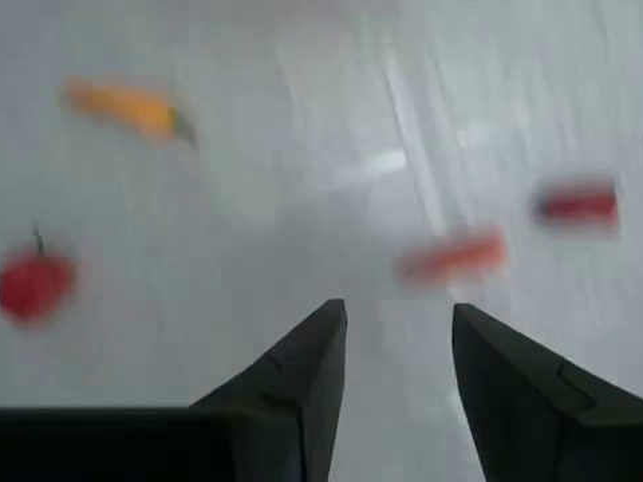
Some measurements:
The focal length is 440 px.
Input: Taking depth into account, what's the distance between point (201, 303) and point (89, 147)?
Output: 0.095 meters.
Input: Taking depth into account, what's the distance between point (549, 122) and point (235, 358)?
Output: 0.205 meters.
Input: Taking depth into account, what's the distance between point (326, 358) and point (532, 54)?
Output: 0.211 meters.
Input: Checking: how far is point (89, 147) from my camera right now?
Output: 0.227 meters.
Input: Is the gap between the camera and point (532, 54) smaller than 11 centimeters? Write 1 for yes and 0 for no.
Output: 0
